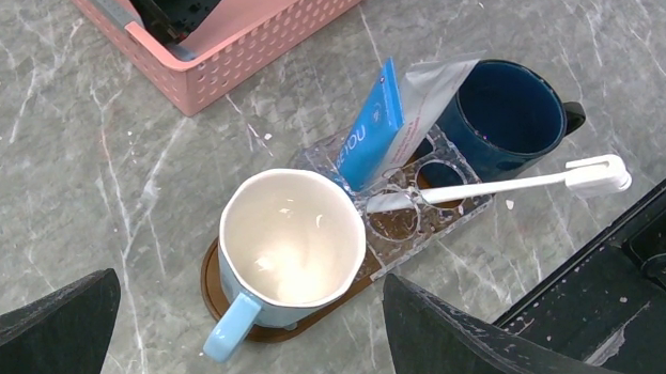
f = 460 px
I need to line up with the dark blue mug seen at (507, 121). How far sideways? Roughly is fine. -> Right by 21 cm
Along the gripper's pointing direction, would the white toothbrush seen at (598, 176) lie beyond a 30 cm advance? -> No
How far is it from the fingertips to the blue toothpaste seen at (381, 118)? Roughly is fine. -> 16 cm
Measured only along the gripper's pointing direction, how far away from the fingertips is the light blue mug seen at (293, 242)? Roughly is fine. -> 10 cm
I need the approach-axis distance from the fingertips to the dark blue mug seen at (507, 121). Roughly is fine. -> 24 cm
